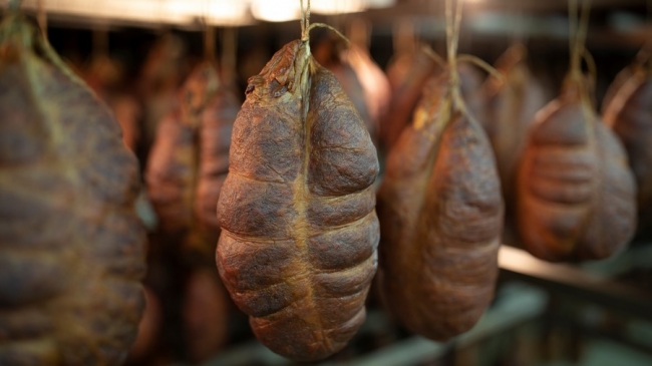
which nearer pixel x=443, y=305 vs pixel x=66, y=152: pixel x=66, y=152
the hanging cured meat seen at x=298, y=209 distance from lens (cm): 57
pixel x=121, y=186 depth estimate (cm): 62
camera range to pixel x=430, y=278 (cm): 67
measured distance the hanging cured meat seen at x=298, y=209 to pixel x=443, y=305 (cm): 19
